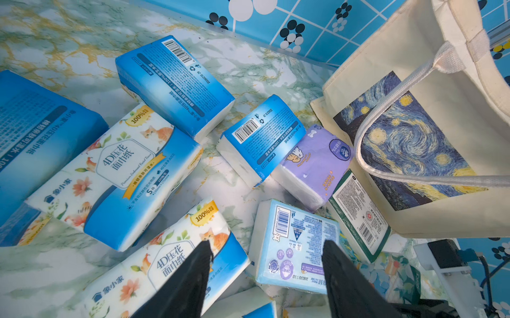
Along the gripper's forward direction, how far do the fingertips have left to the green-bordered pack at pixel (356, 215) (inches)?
approximately 7.2 in

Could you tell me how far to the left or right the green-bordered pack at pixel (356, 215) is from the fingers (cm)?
17.3 cm to the right

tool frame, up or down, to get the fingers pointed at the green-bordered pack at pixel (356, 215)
down

